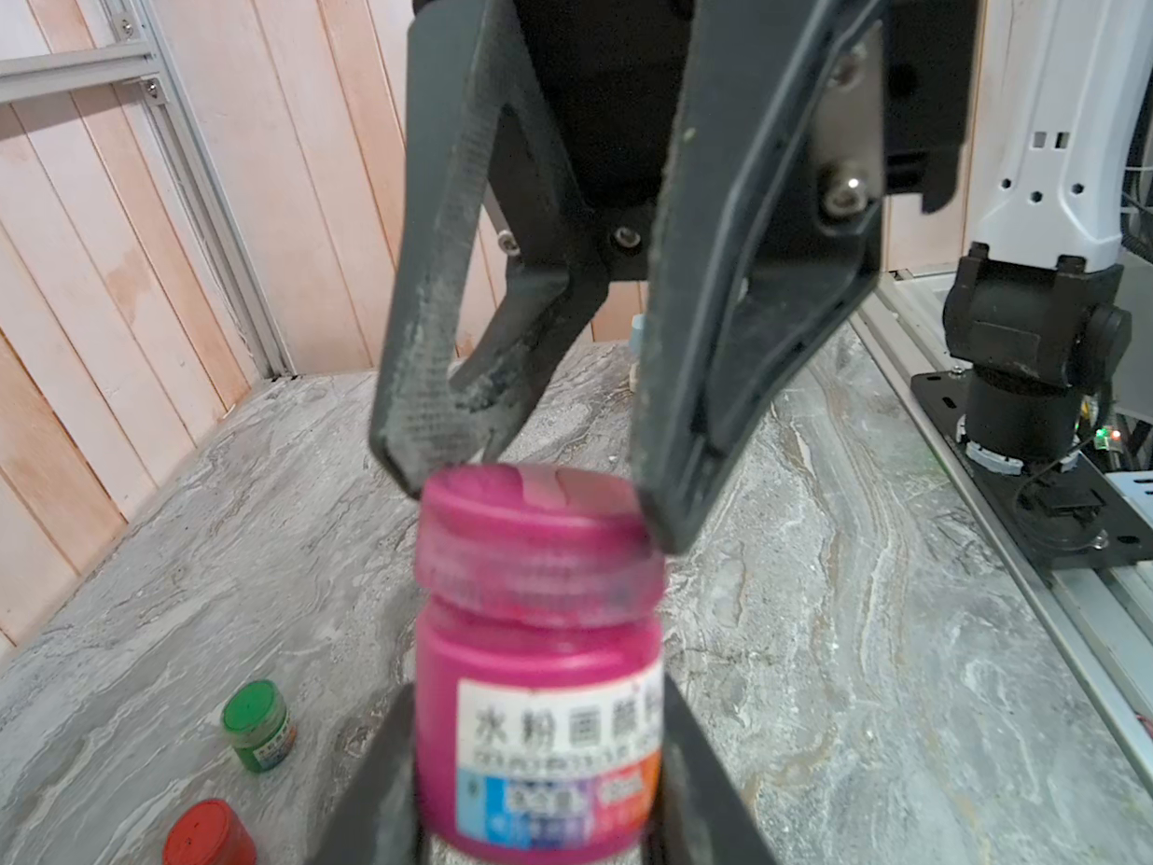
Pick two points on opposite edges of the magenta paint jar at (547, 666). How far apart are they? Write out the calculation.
Actual size ≈ 2.9 cm
Edge pixels: (416, 666), (660, 666)
Size in pixels = 660 - 416 = 244 px
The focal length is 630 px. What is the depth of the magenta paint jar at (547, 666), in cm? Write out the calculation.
Distance = focal length · actual size / size in pixels = 630 · 2.9 / 244 = 7.5 cm
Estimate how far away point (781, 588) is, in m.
0.396
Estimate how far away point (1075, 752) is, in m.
0.289
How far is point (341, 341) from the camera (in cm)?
81.6
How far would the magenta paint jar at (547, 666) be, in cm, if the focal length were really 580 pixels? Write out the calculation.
Distance = focal length · actual size / size in pixels = 580 · 2.9 / 244 = 6.9 cm
